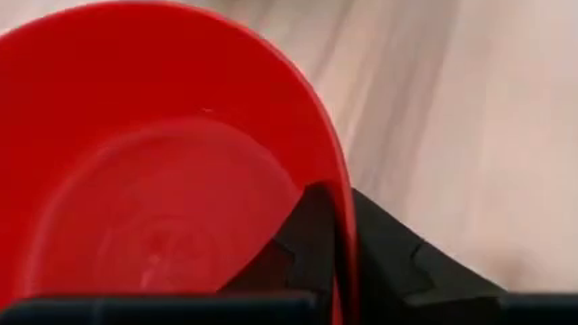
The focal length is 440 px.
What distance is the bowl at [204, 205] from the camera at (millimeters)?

Its depth is about 131 mm.

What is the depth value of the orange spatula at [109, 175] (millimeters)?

I don't see an orange spatula.

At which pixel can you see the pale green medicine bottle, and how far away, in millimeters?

I can't answer that: there isn't a pale green medicine bottle in the photo.

